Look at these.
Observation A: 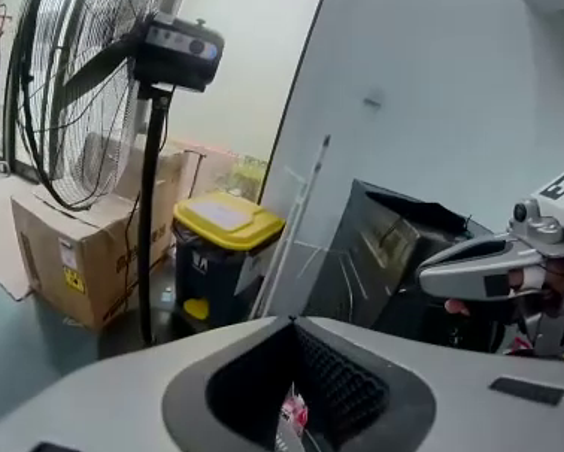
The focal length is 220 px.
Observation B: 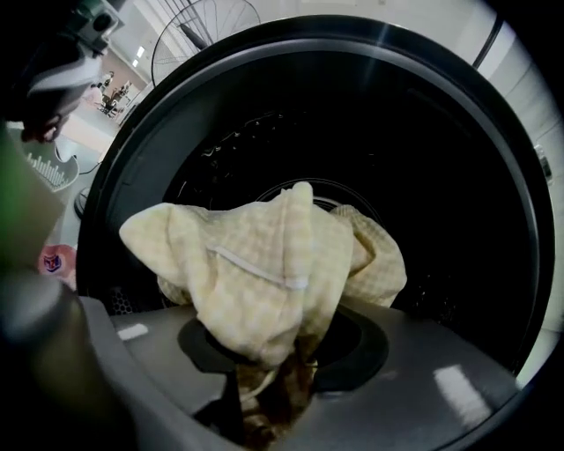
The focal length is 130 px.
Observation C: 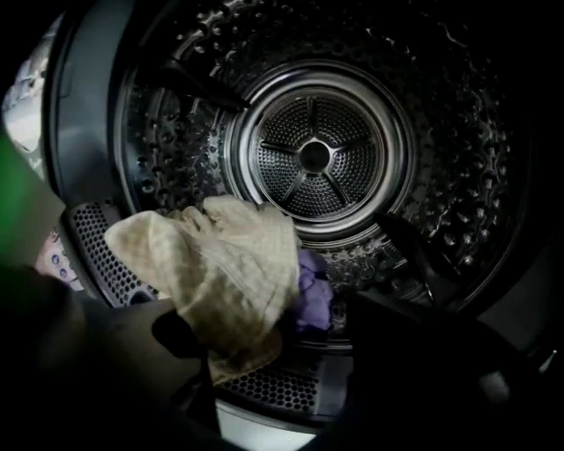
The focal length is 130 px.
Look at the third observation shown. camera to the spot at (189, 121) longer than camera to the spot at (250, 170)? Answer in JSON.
{"answer": false}
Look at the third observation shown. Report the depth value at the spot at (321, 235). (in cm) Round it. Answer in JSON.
{"answer_cm": 42}
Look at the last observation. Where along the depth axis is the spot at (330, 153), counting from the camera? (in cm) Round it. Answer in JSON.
{"answer_cm": 35}
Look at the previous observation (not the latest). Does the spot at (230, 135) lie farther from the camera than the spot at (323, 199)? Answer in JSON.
{"answer": false}
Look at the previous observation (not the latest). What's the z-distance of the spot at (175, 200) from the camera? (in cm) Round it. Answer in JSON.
{"answer_cm": 23}
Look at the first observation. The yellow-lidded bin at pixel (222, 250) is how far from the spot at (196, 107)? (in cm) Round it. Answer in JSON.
{"answer_cm": 95}
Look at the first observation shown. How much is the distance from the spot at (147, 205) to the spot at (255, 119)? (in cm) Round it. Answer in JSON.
{"answer_cm": 89}
